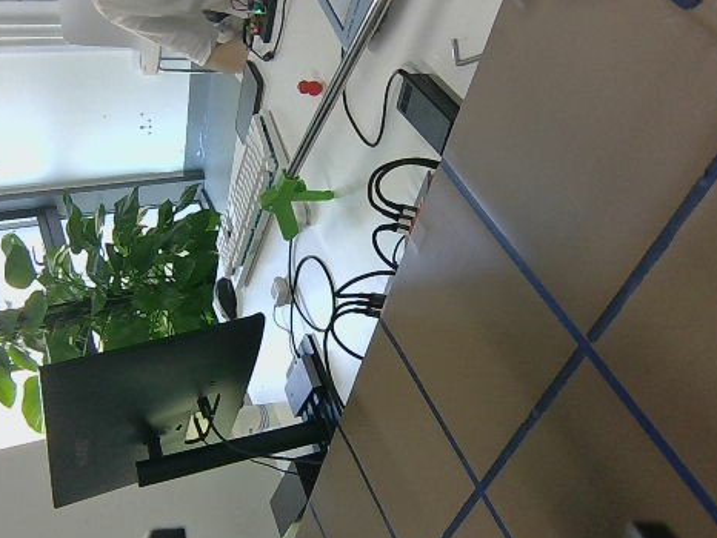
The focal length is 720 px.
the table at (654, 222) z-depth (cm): 49.4
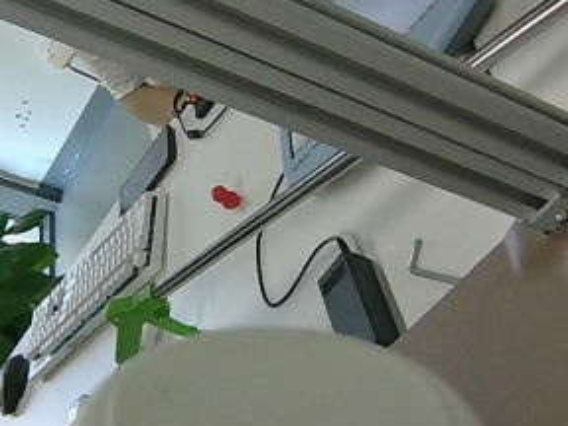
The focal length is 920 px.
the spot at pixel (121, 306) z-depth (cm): 101.3
